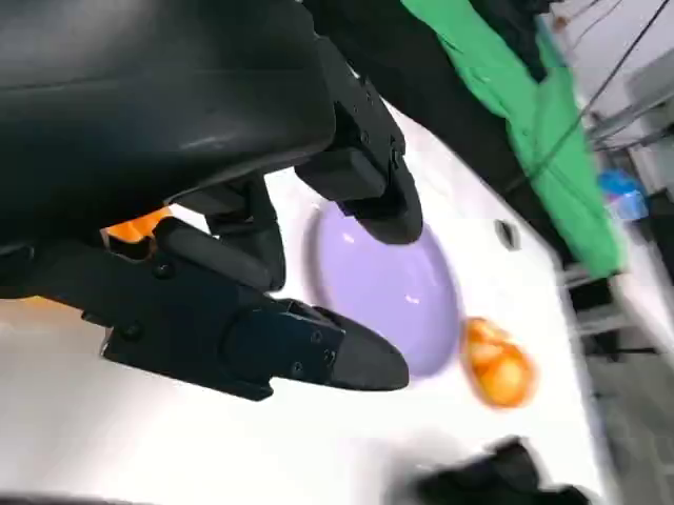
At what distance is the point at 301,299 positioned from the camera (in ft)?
1.119

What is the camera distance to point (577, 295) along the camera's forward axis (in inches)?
43.21

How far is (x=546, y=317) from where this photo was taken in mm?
675

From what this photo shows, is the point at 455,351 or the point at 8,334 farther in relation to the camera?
the point at 455,351

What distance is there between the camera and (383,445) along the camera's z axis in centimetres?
33.8

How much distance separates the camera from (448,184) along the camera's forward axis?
2.034ft

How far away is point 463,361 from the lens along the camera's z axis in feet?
1.513

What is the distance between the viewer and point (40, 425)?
197 mm

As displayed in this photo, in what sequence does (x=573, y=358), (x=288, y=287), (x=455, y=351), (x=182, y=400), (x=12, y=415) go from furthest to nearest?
(x=573, y=358) > (x=455, y=351) > (x=288, y=287) > (x=182, y=400) > (x=12, y=415)

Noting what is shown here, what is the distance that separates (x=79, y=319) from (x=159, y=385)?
0.190 feet

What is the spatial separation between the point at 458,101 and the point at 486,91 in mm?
41

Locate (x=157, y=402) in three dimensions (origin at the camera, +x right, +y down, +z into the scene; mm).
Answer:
(-106, 86, 237)

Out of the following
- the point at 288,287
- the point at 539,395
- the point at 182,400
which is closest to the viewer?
the point at 182,400

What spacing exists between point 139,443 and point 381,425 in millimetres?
192

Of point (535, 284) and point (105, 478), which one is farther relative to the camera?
point (535, 284)

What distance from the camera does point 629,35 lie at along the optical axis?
1460 mm

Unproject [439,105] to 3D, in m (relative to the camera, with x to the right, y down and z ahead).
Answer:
(0.147, -0.226, 0.628)

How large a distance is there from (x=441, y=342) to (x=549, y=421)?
0.803 feet

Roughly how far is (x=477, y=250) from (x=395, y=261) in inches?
8.23

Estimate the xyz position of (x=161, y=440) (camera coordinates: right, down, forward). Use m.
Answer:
(-0.101, 0.105, 0.230)

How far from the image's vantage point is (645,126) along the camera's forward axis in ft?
3.652

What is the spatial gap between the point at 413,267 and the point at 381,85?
0.947ft

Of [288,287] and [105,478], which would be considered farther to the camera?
[288,287]
